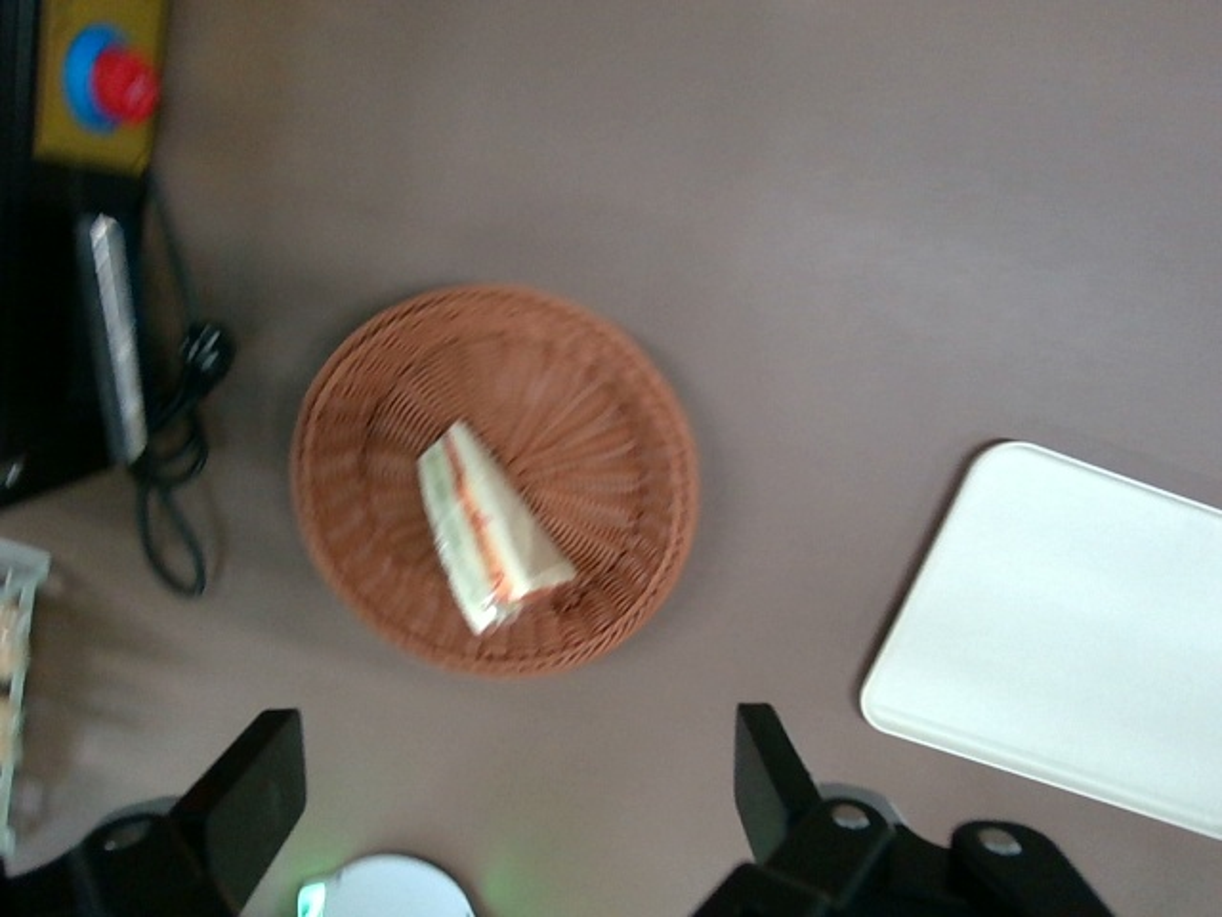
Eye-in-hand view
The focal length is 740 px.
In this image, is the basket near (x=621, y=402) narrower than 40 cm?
yes
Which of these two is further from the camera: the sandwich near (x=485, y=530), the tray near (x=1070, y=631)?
the tray
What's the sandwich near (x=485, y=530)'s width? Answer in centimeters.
7.0 cm
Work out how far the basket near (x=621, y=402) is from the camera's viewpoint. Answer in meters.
0.544 m
